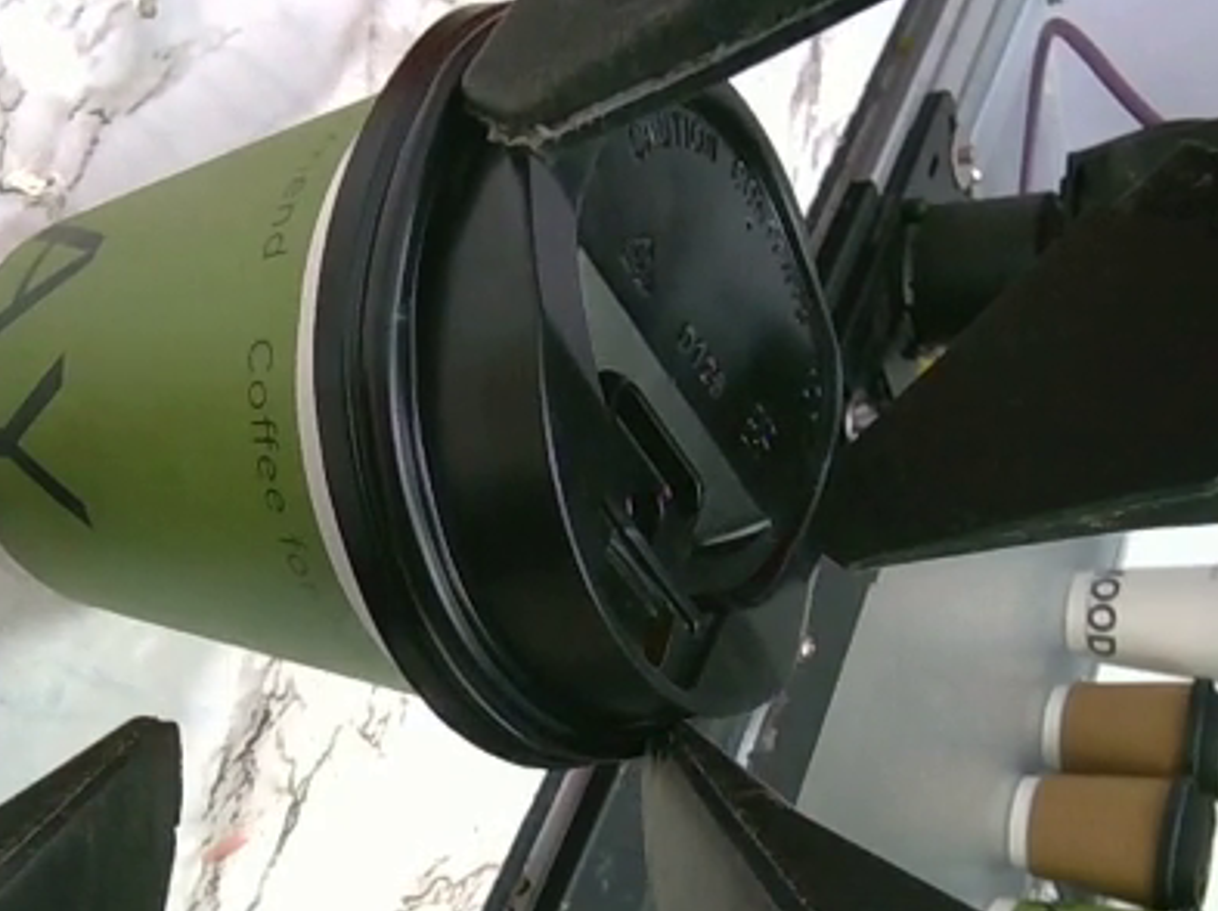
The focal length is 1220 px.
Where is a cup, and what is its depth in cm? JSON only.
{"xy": [392, 398], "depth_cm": 11.5}
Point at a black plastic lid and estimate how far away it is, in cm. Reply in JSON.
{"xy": [578, 351], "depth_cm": 12.0}
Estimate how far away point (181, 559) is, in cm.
15.1
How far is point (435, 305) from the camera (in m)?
0.12
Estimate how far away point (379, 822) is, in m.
0.29
